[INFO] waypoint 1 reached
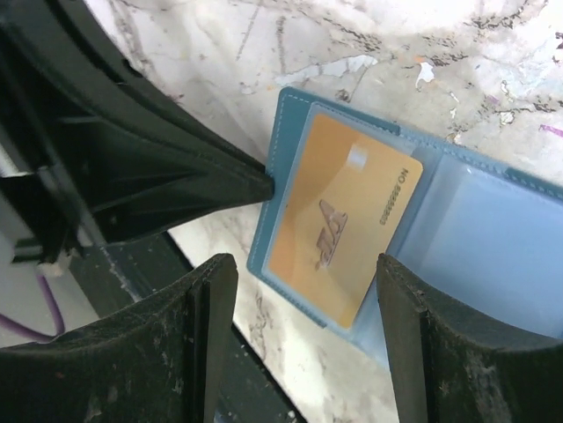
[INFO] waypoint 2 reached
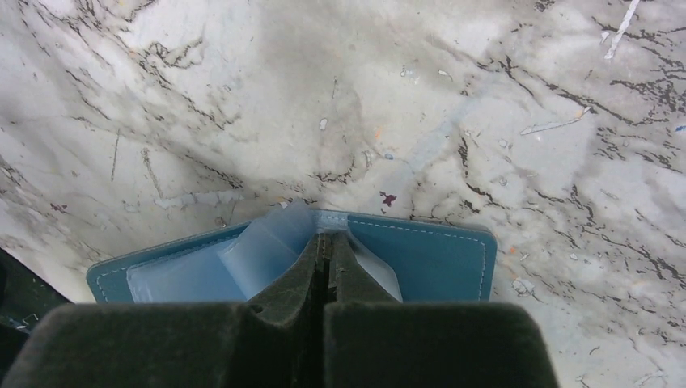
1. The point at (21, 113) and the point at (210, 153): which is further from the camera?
the point at (21, 113)
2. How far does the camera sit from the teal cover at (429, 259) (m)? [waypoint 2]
approximately 0.139m
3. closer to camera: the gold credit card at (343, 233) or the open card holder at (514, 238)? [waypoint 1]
the open card holder
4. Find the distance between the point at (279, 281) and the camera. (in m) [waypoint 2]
approximately 0.091m
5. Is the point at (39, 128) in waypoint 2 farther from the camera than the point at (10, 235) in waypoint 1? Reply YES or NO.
YES
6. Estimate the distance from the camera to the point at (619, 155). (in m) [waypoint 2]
approximately 0.109m
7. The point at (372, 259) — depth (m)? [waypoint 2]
approximately 0.143m
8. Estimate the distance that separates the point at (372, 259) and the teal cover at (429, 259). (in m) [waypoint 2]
approximately 0.023m
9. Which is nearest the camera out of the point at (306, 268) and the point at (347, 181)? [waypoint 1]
the point at (347, 181)
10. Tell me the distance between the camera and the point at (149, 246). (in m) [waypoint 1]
approximately 0.283m
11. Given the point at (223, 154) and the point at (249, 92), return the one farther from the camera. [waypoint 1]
the point at (249, 92)
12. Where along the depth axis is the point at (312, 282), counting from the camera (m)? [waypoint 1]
approximately 0.186m
